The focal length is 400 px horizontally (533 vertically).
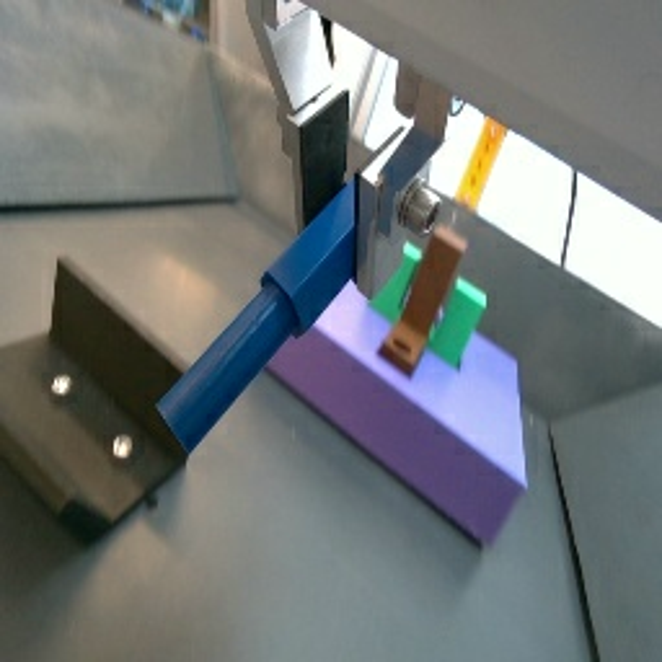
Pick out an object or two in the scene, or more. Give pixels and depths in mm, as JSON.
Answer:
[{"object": "fixture", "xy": [78, 389], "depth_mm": 247}]

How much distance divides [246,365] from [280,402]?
0.222 meters

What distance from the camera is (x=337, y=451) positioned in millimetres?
323

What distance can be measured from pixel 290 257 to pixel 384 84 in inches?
24.33

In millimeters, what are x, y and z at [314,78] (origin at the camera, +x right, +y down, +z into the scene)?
(-3, -57, 122)

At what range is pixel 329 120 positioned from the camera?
127 millimetres

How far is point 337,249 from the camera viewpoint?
12.7cm

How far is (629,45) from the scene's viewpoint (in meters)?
0.048

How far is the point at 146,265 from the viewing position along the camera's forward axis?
1.324ft

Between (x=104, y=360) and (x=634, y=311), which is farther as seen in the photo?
(x=634, y=311)

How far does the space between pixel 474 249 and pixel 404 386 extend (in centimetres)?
32.1

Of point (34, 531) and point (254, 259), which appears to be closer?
point (34, 531)

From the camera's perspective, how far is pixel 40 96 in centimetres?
40.6

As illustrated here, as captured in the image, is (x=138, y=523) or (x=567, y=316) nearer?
(x=138, y=523)

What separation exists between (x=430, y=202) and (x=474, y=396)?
0.932 ft

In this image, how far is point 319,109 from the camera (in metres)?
0.122

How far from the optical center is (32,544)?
0.183 m

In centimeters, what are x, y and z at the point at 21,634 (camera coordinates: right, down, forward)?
(-12.0, 9.0, 15.9)
